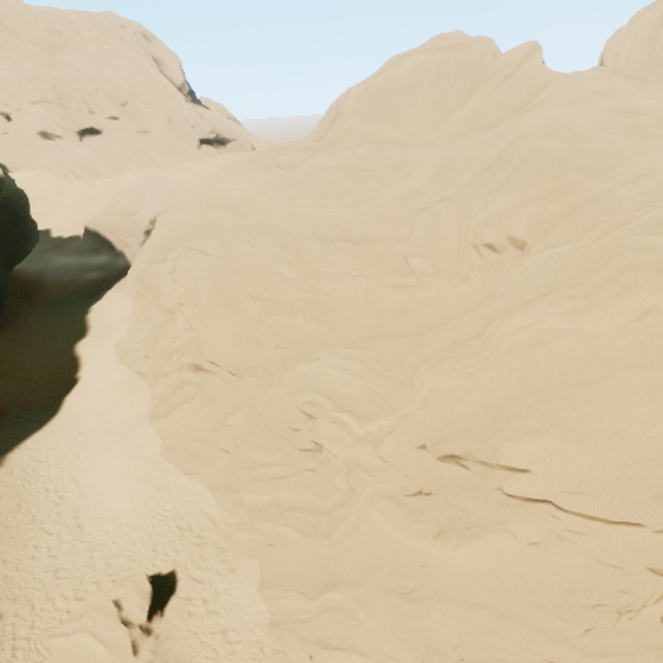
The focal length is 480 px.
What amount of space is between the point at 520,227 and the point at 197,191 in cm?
1366

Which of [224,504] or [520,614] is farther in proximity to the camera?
[224,504]

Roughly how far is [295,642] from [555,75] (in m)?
20.4

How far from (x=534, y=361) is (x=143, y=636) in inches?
542

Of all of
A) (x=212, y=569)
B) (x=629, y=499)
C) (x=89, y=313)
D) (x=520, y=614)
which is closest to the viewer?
(x=629, y=499)

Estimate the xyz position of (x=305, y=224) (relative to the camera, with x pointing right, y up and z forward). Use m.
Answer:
(-1.02, 4.16, 19.53)

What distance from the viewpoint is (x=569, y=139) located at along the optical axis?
48.6ft

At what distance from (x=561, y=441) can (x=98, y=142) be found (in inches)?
2715

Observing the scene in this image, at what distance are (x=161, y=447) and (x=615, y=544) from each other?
18193 mm

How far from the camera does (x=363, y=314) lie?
17.7 meters

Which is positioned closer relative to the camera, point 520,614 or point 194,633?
point 520,614

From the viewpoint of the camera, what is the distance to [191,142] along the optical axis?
6561cm

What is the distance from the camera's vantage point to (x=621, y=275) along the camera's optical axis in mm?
10628

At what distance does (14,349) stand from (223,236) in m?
19.4

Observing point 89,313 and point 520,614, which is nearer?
point 520,614

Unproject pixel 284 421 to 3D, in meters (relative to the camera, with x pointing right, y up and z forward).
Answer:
(-1.67, -3.29, 17.05)

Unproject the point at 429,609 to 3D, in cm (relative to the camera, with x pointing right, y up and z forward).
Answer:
(264, -754, 1244)

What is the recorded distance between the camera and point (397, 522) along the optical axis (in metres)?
13.5

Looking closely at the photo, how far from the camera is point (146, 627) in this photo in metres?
14.3

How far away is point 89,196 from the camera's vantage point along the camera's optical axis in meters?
58.6

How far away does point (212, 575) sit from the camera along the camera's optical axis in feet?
53.9

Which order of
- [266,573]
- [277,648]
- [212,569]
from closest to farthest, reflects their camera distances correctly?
[277,648] < [266,573] < [212,569]

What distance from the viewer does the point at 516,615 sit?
11.8m
